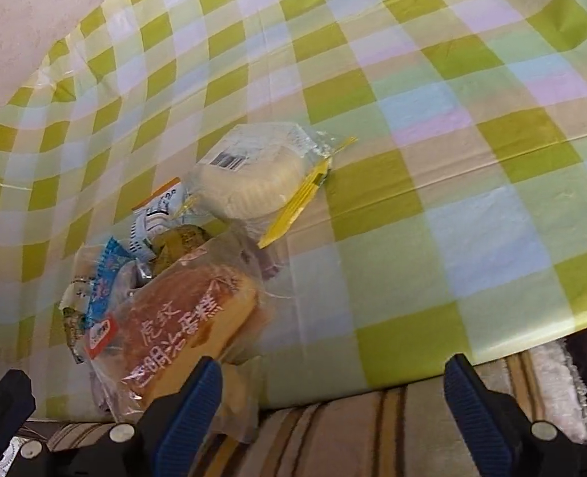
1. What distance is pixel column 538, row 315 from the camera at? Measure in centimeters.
The distance between the lens and pixel column 538, row 315 is 14 centimeters.
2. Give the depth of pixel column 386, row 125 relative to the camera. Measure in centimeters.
The distance from the camera to pixel column 386, row 125 is 24 centimeters.
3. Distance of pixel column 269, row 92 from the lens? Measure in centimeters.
The depth of pixel column 269, row 92 is 32 centimeters.
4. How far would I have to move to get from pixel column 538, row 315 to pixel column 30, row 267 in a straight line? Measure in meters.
A straight line from pixel column 538, row 315 to pixel column 30, row 267 would be 0.56 meters long.
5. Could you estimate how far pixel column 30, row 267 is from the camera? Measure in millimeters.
The distance between the lens and pixel column 30, row 267 is 400 millimeters.
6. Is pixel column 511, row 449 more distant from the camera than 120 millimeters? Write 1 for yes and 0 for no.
0
